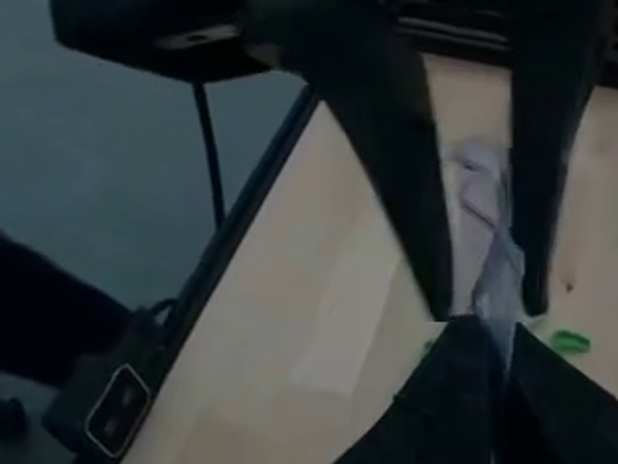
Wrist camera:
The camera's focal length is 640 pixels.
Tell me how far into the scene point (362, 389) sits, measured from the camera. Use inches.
Approx. 16.0 in.

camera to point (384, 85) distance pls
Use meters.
Approx. 0.145 m.

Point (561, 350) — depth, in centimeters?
Approx. 40.6 cm.

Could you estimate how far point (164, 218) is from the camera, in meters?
Approx. 1.463 m.

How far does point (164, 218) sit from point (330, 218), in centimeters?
Approx. 101.4 cm.

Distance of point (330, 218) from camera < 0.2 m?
No.

